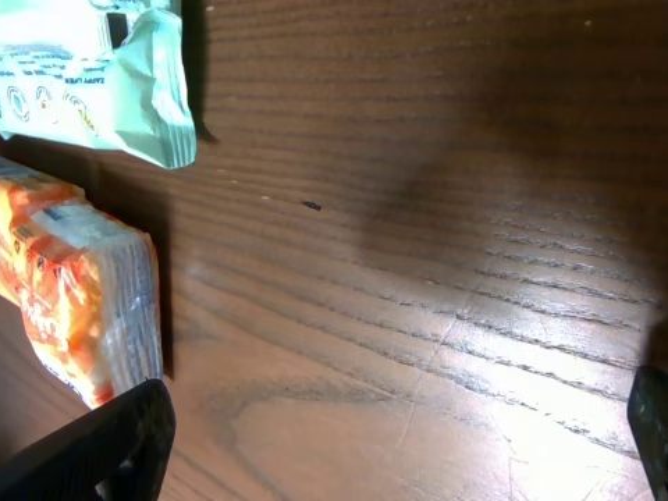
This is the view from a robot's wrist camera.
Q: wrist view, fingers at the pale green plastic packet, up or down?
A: Up
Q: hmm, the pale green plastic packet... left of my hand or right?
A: Left
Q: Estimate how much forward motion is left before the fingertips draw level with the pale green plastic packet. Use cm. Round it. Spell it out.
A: Seven centimetres
